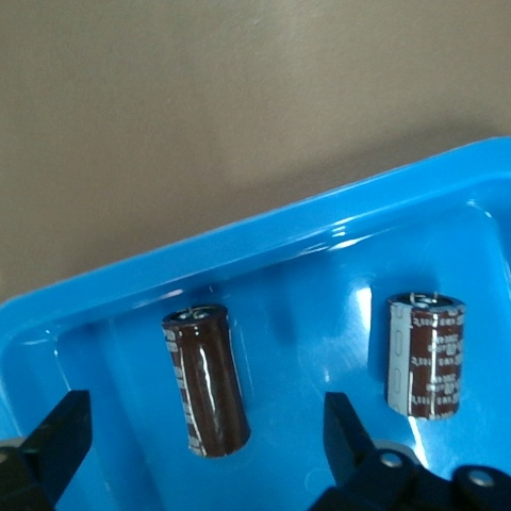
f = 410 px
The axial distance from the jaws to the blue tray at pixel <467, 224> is 19 mm.
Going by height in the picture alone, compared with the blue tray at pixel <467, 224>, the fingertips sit lower.
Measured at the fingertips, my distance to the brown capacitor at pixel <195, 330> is 34 mm.
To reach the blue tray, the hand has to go right.
